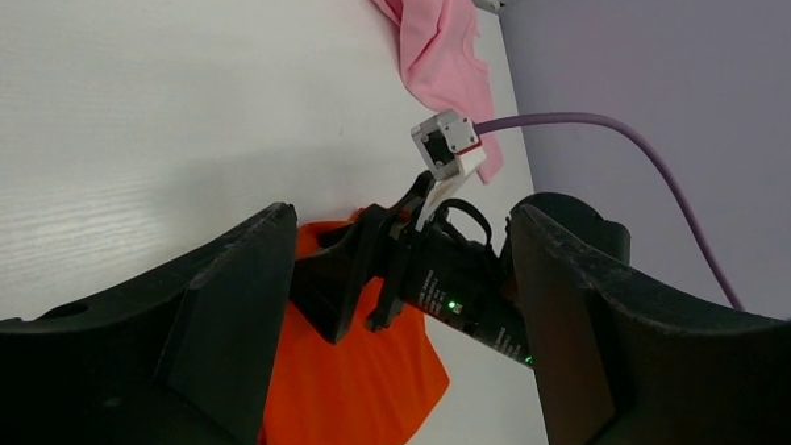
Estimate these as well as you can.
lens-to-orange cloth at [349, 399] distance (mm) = 405
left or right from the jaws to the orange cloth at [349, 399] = left
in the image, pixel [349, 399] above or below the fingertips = below
